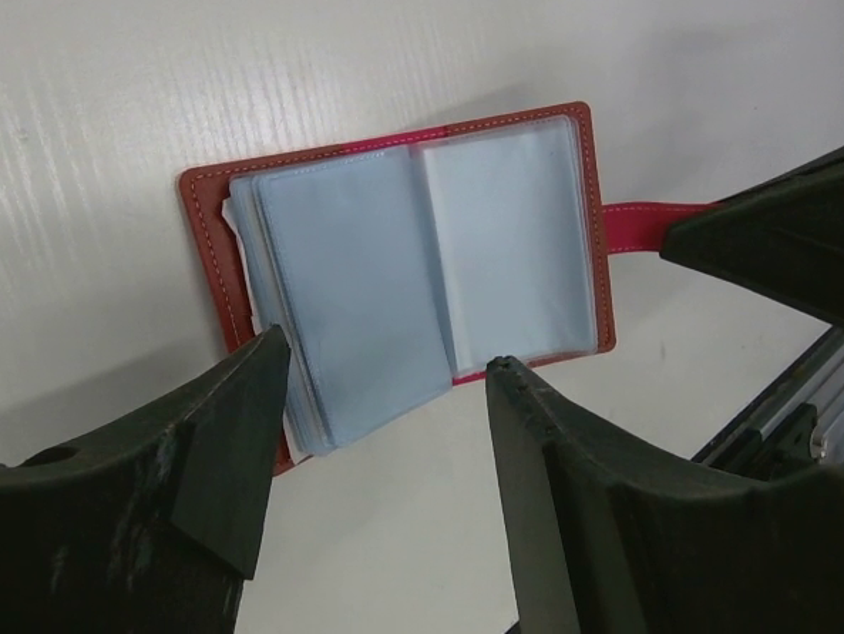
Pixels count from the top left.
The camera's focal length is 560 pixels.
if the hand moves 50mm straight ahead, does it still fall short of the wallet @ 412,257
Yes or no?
Yes.
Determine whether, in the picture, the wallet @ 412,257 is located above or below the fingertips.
Above.
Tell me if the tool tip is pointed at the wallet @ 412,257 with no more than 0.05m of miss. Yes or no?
Yes.
